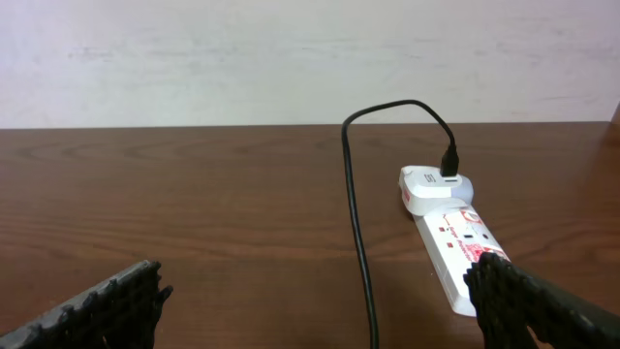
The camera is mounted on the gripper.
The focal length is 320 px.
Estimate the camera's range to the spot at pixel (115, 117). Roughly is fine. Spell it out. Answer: sixty-two centimetres
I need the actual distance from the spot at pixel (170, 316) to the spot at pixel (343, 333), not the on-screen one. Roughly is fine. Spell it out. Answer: fifteen centimetres
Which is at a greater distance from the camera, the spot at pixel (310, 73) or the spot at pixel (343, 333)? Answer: the spot at pixel (310, 73)
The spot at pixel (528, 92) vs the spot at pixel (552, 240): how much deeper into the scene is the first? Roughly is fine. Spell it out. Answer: twenty-five centimetres
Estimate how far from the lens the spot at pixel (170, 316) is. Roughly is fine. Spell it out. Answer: twenty-seven centimetres
